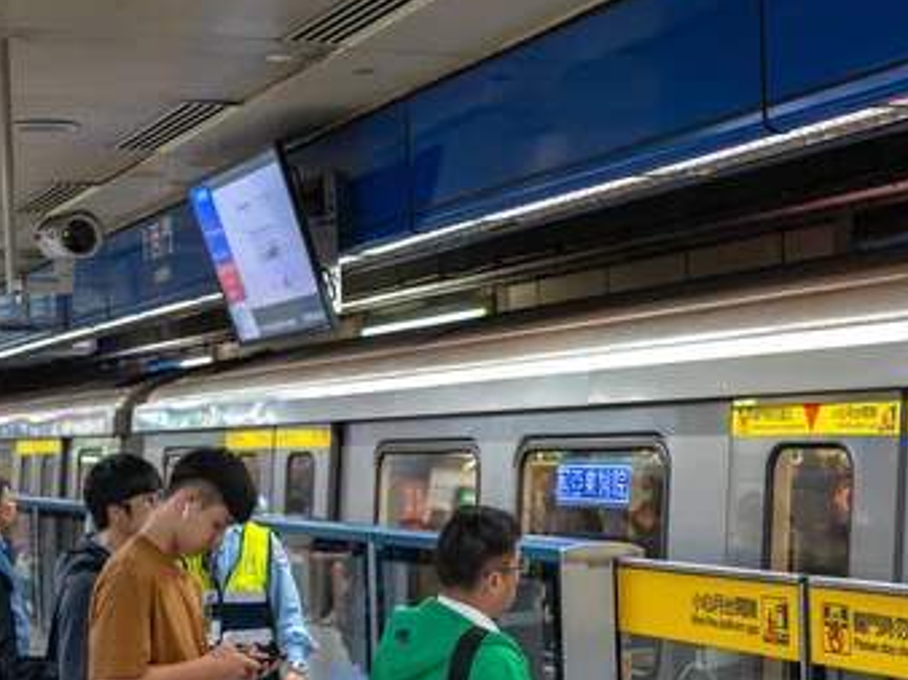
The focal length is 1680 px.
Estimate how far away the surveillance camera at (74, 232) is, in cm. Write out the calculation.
Edges: (34, 235), (106, 235)
Real size ~ 39.9 cm
Size in pixels = 106 - 34 = 72 px
Distance = focal length * real size / size in pixels = 1680 * 39.9 / 72 = 931.0 cm
